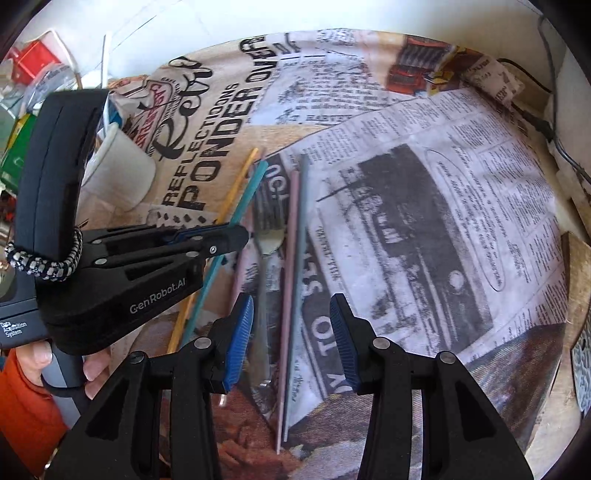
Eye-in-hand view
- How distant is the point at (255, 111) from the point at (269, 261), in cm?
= 18.2
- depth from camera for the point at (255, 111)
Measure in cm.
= 23.5
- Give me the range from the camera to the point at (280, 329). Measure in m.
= 0.155
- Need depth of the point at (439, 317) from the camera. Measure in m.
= 0.126
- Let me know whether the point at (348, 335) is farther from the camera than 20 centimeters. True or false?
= False.
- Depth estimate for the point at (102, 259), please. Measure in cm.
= 8.2
